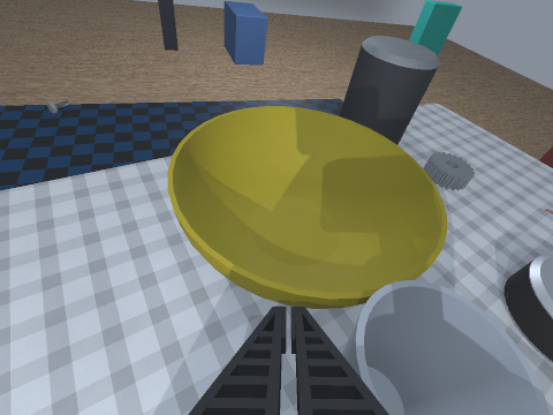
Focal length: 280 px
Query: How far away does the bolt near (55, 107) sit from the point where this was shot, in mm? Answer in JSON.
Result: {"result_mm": 307}
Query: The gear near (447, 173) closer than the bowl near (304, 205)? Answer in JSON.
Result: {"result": false}
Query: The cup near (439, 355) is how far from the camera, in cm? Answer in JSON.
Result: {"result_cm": 13.4}
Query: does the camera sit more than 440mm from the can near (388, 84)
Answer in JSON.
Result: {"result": false}
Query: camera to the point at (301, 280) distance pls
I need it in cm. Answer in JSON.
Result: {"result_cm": 19.9}
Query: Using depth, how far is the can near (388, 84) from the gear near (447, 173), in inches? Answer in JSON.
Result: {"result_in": 5.4}
